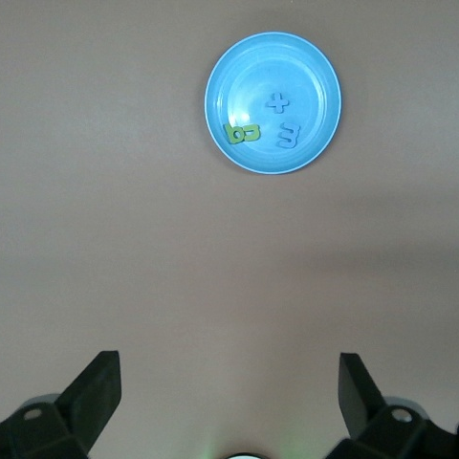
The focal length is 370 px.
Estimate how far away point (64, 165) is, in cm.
59.0
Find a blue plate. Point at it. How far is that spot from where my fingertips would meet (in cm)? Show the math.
Where the fingertips would meet: pixel (229, 373), depth ≈ 16.4 cm
Blue plate: pixel (273, 91), depth ≈ 55.4 cm
Forward = object depth - fingertip depth = 55.4 - 16.4 = 39.0 cm
Right of the fingertips ≈ 4.2 cm
Down from the fingertips ≈ -27.5 cm
Straight-line distance = √(forward² + right² + down²) = √(39.0² + 4.2² + (-27.5)²) = 47.9 cm
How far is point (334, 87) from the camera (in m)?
0.535
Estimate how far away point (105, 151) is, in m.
0.583
